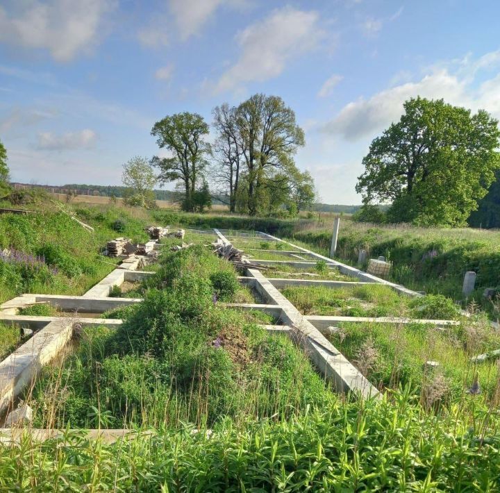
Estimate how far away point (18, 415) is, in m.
2.816
